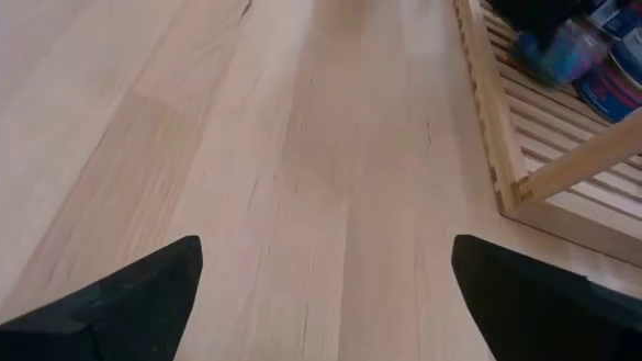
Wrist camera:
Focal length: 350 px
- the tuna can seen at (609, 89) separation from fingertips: 45 cm
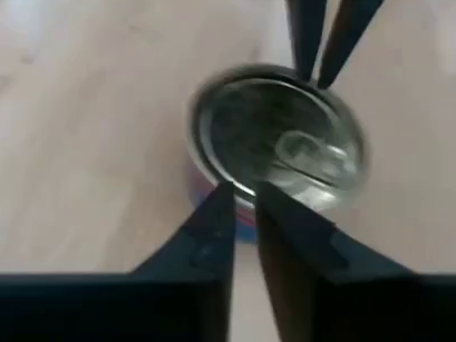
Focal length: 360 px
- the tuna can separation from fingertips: 6 cm
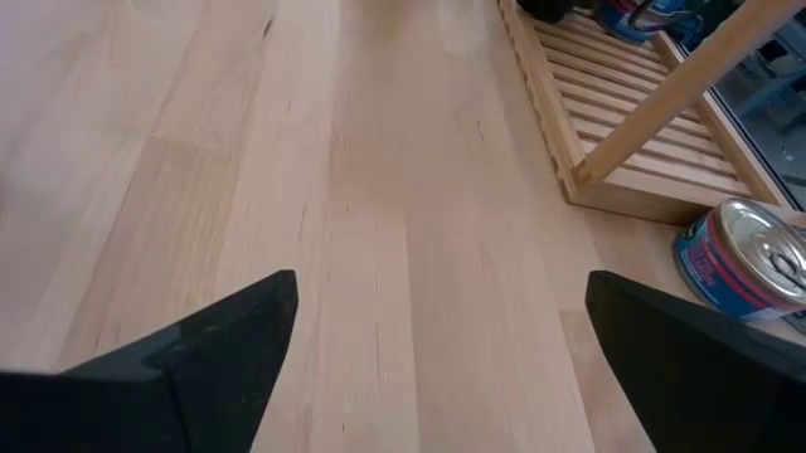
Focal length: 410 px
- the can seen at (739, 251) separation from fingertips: 26 cm
